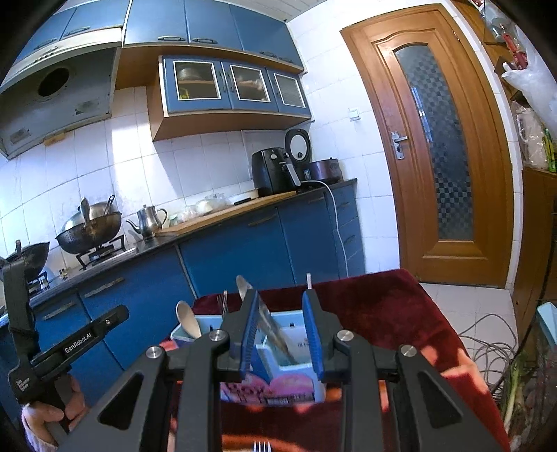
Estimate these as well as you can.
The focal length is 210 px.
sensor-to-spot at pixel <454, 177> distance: 911 mm
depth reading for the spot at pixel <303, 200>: 1066 mm
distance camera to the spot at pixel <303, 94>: 1369 mm
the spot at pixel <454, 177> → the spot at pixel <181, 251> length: 1457 mm
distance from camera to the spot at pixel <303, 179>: 1346 mm
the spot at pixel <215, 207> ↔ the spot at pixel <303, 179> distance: 611 mm
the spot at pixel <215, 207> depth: 1052 mm
